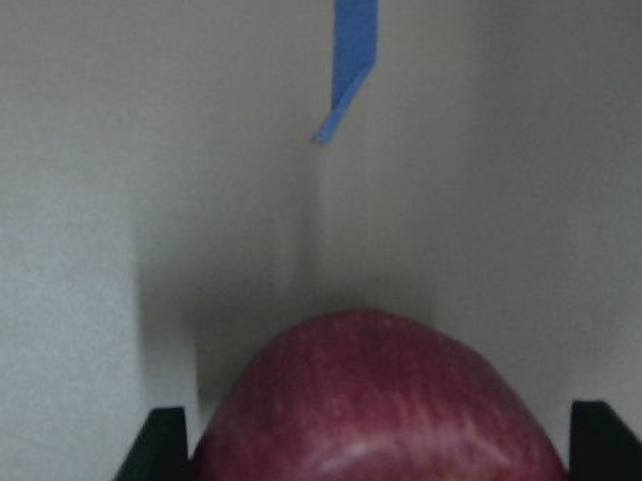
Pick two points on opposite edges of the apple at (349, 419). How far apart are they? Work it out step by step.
Actual span: about 6.0 cm
Edges: (211, 419), (533, 419)
Span in pixels = 533 - 211 = 322 px
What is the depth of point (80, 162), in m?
0.152
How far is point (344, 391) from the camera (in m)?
0.114
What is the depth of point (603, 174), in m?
0.164
